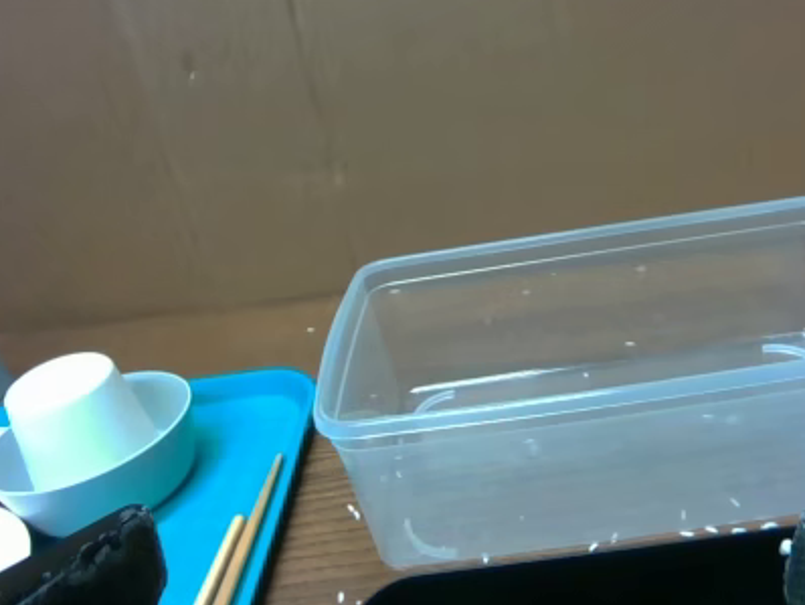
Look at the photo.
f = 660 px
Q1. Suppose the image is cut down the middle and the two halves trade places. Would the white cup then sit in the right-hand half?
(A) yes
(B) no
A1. (A)

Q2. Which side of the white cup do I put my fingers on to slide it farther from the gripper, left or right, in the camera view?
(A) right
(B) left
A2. (A)

